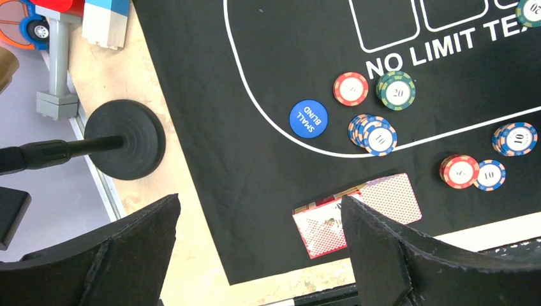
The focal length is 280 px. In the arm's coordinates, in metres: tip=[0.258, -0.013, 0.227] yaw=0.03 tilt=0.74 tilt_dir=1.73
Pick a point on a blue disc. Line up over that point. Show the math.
Blue disc: pixel (309, 117)
Going straight down, the gripper lands at: (284, 155)
Offset right in the image: about 0.031 m
Offset up in the image: about 0.050 m
Image right, in the arm's axes = (cos(yaw), sin(yaw)) = (cos(0.03), sin(0.03)) = (1.000, 0.030)
Image up, in the arm's axes = (-sin(yaw), cos(yaw)) = (-0.030, 1.000)
Move = offset right * image right + offset up * image up = 0.031 * (1.000, 0.030) + 0.050 * (-0.030, 1.000) = (0.029, 0.051) m
Target = tip + move = (0.258, -0.013) + (0.029, 0.051) = (0.287, 0.038) m
Distance to move = sqrt(0.029^2 + 0.051^2) = 0.059 m
Lined up before the move (within 0.02 m)? 0.059 >= 0.02, so no
